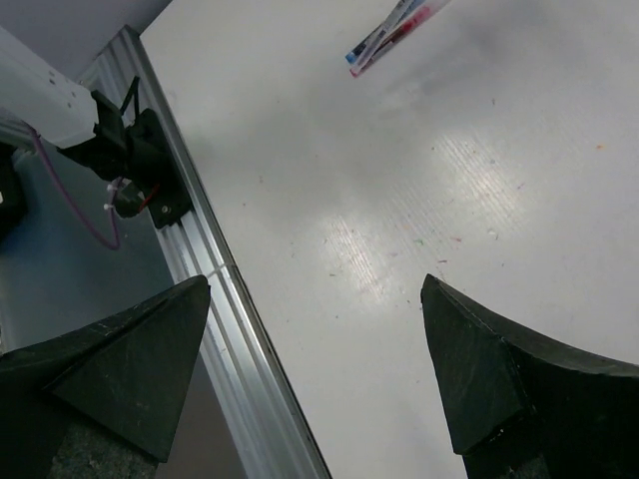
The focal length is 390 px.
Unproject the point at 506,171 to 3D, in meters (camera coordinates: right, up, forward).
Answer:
(0.180, 0.066, 0.391)

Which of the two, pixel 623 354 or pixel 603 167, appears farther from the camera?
pixel 603 167

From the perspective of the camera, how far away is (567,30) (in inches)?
15.15

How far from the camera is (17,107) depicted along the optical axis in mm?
385

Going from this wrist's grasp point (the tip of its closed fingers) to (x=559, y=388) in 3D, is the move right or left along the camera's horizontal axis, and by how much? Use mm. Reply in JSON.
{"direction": "right", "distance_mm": 42}

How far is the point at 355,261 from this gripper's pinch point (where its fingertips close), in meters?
0.30

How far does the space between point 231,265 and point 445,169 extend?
0.967ft

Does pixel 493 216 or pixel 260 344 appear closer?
pixel 493 216

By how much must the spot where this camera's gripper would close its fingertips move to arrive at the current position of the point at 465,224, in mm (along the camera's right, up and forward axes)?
(147, 32, 251)

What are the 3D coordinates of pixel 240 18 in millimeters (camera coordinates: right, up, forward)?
(-129, 326, 580)

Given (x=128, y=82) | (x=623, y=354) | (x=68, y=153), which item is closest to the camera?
(x=623, y=354)

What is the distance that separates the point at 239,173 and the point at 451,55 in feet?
0.99

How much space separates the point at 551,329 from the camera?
35.5cm

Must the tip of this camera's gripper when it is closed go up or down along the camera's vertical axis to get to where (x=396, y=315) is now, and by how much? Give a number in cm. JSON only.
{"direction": "down", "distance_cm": 6.5}

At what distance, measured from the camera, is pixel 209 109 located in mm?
579

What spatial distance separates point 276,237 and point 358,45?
0.846ft

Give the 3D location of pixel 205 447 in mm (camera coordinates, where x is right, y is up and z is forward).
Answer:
(-155, -267, 495)

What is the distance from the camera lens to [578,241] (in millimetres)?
356

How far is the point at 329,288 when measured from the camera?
0.46m

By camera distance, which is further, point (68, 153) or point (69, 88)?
point (68, 153)

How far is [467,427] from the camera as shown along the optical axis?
10.1 centimetres

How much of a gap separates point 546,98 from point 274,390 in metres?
0.43

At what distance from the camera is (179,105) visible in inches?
23.99

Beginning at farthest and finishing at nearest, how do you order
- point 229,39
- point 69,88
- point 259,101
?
point 229,39 → point 259,101 → point 69,88

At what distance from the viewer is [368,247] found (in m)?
0.44

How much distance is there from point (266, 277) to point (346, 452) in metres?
0.22

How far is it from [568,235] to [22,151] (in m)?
0.95
